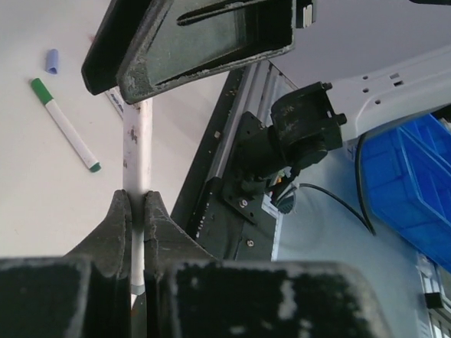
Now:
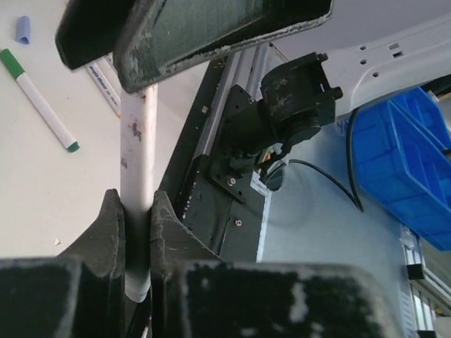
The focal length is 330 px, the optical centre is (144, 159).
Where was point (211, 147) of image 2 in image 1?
[224, 170]
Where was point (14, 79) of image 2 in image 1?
[44, 104]
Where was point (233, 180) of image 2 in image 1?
[244, 202]
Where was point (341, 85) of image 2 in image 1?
[345, 111]
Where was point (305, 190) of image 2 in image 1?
[316, 213]
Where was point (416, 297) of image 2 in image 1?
[436, 328]
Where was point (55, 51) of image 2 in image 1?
[81, 80]
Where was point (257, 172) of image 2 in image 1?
[268, 195]
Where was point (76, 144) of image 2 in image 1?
[98, 165]
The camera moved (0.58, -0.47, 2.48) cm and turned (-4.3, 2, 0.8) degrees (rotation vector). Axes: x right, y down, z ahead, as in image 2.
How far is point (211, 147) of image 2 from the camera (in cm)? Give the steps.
Same point in image 1: (224, 170)
Lens distortion: small
Corrected for the turn = (224, 170) rotated by (4.3, -2, -0.8) degrees = (212, 144)
Disparity in y = 144 - 147 = -3 px, too small to triangulate
Depth ~ 44.5 cm
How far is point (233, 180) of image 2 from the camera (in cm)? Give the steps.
Same point in image 1: (244, 202)
Lens distortion: small
Corrected for the turn = (244, 202) rotated by (4.3, -2, -0.8) degrees = (231, 175)
Disparity in y = 175 - 180 = -5 px, too small to triangulate
Depth ~ 43.4 cm
